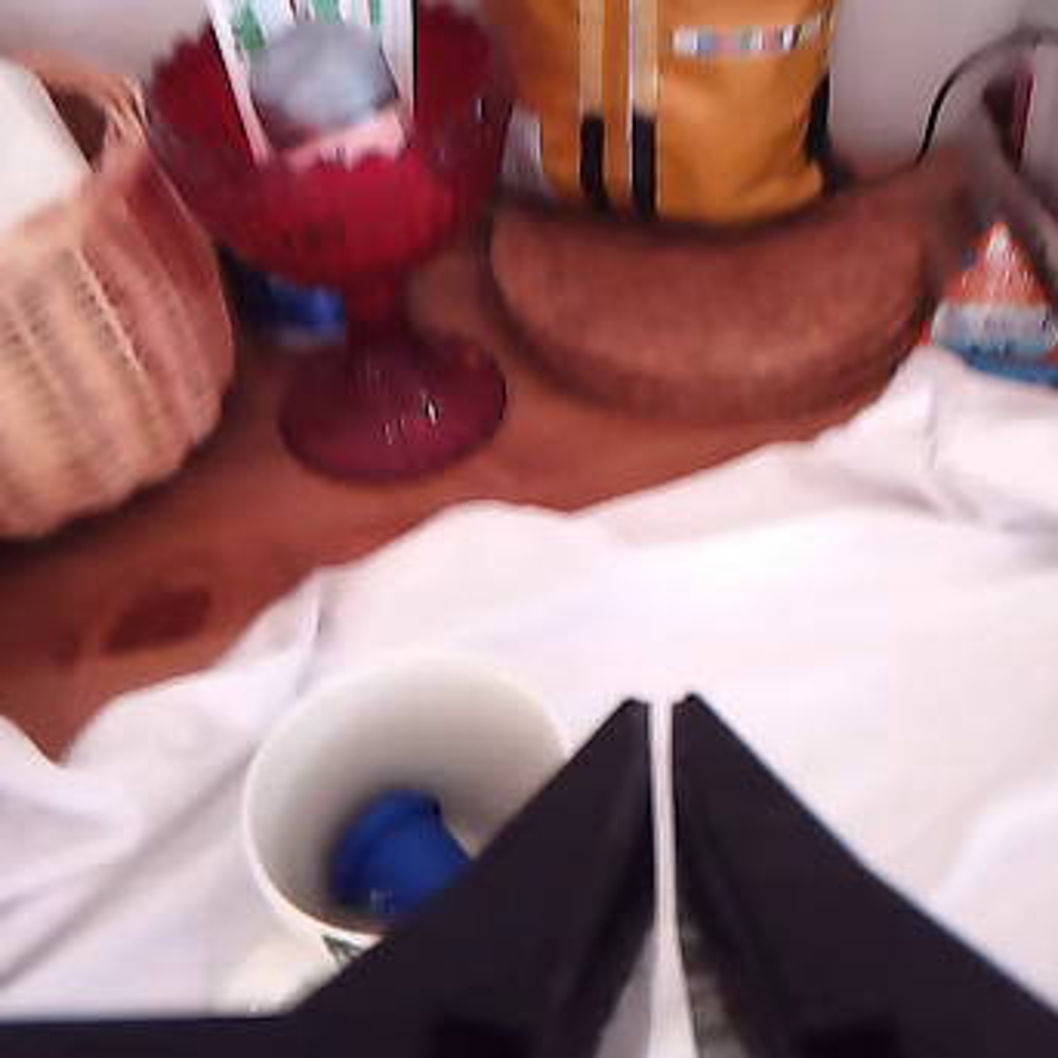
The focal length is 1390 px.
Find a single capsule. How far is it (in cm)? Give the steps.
Location: (399, 852)
Opposite edges: (337, 896), (442, 820)
Apparent size = √((442 − 337)² + (896 − 820)²) = 130 px
Actual size ≈ 3.3 cm
Distance from the camera = focal length × actual size ÷ apparent size = 1390 × 3.3 ÷ 130 = 35.3 cm
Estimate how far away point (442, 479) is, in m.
0.555
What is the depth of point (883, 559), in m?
0.501
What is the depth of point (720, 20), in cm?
56.5
